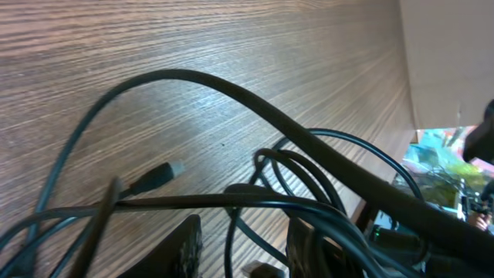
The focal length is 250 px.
forward distance from the fingertips along the gripper's pointing direction to the small plug at (158, 179) (inches): 3
left or right from the gripper to the small plug at (158, 179): left
